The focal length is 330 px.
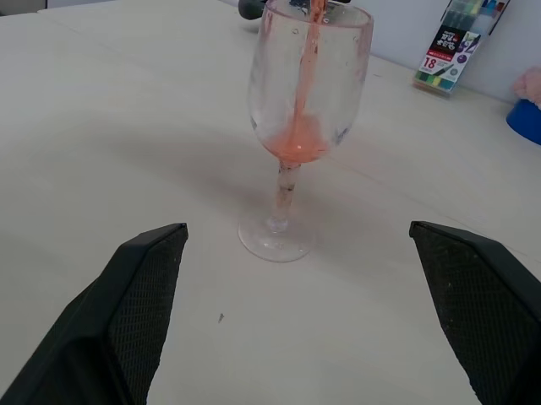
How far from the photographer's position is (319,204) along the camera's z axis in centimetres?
31.3

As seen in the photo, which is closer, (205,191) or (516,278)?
(516,278)

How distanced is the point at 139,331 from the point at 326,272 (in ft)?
0.67

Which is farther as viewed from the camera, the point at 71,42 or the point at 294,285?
the point at 71,42

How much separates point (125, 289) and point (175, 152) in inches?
11.75

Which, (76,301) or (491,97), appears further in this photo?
(491,97)

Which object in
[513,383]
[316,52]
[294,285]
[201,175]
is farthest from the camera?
[201,175]

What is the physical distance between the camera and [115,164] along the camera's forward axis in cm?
32.0

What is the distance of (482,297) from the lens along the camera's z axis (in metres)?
0.07

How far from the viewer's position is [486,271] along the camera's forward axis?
70mm

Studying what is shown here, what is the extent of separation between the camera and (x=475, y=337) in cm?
7.2

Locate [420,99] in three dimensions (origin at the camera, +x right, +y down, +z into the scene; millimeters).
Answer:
(249, -168, 533)

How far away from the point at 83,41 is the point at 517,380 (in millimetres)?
634

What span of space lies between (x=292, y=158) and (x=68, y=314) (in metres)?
0.16

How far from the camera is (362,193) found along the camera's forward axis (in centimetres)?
33.4

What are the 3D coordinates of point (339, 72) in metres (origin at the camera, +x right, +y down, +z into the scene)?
(0.038, -0.067, 0.171)

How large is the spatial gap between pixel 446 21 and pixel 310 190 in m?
0.41

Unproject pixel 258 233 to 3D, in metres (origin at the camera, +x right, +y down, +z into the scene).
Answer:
(-0.006, 0.025, 0.278)

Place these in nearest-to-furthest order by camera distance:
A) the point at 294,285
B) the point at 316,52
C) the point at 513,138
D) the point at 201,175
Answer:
the point at 316,52 < the point at 294,285 < the point at 201,175 < the point at 513,138

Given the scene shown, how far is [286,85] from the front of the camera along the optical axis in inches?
6.95

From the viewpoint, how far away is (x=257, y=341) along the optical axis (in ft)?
0.69

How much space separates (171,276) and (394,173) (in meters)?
0.33

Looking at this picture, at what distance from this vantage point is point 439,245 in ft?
0.29
